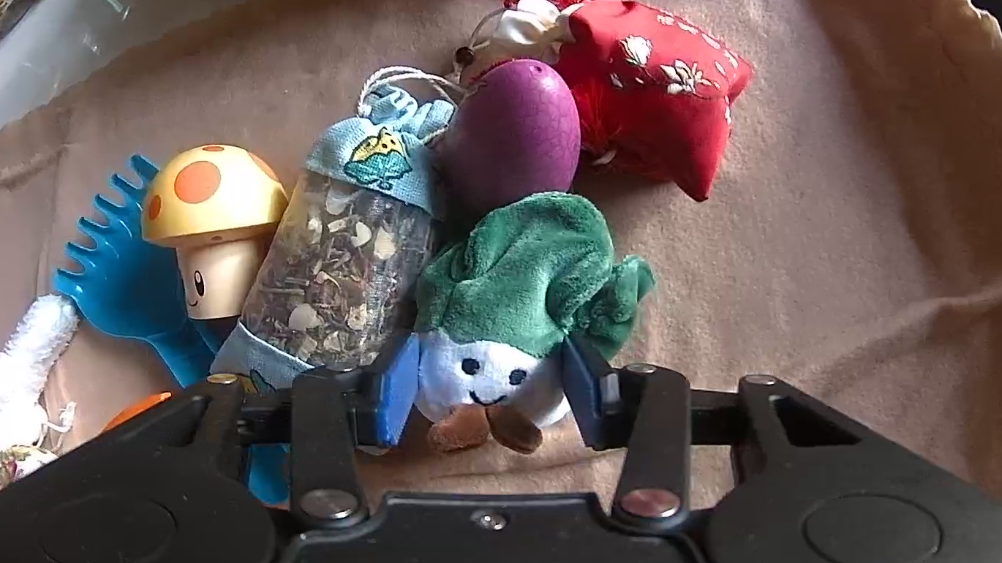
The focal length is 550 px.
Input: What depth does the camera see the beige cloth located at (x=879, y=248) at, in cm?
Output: Maybe 17.5 centimeters.
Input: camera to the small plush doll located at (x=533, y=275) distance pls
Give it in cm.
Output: Its depth is about 13.8 centimeters.
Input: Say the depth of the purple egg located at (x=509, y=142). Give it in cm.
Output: Estimated at 15.5 centimeters.
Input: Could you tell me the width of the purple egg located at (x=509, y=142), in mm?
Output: I'd estimate 45 millimeters.
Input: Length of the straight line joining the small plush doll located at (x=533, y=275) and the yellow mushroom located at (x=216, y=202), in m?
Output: roughly 0.107 meters
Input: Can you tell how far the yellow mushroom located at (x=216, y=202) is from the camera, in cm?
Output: Somewhere near 16.4 centimeters.
